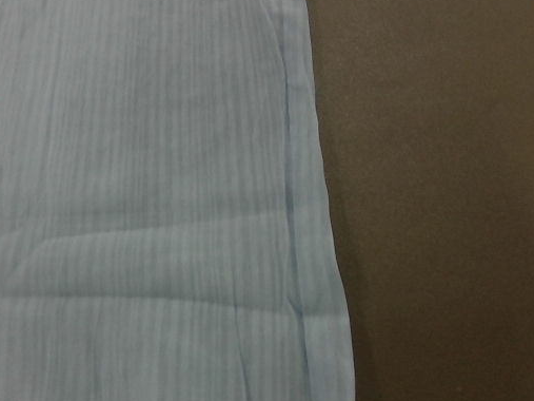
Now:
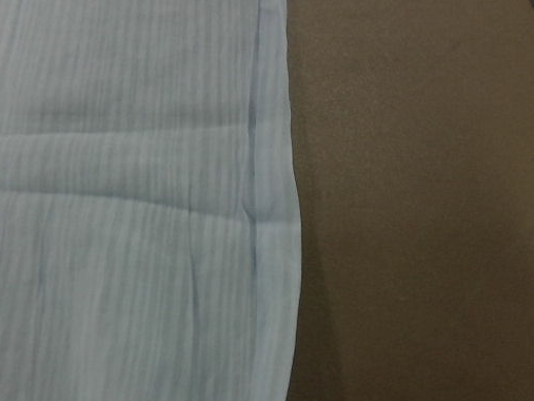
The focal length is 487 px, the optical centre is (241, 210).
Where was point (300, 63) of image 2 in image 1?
[333, 140]
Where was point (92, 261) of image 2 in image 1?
[144, 366]
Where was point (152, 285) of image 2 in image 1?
[205, 389]
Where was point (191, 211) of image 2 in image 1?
[237, 308]
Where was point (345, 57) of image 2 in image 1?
[378, 129]
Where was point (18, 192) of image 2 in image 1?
[67, 298]
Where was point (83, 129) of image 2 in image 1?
[124, 227]
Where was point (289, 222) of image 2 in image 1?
[336, 315]
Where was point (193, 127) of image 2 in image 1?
[231, 217]
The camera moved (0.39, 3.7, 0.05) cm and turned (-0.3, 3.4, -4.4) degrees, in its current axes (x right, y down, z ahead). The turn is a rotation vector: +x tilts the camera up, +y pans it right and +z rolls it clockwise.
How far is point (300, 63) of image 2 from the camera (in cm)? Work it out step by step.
Same point in image 1: (333, 140)
Lens distortion: small
With the camera's turn undone = (333, 140) rotated by (0.3, -3.4, 4.4) degrees = (309, 144)
Shift in y = 144 - 63 = 81 px
Pixels from centre = 144 - 210 = -66 px
Depth = (focal length * move down - pixels from centre * move ahead) / shift = (487 * 3.7 - (-66) * 0.05) / 81 = (1801.9 - (-3.3)) / 81 = 1805.2 / 81 = 22.3 cm
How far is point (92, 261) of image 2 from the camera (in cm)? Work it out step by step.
Same point in image 1: (144, 366)
Lens distortion: small
With the camera's turn undone = (144, 366) rotated by (0.3, -3.4, 4.4) degrees = (102, 356)
Shift in y = 356 - 261 = 95 px
Pixels from centre = 356 - 210 = 146 px
Depth = (focal length * move down - pixels from centre * move ahead) / shift = (487 * 3.7 - 146 * 0.05) / 95 = (1801.9 - 7.3) / 95 = 1794.6 / 95 = 18.9 cm
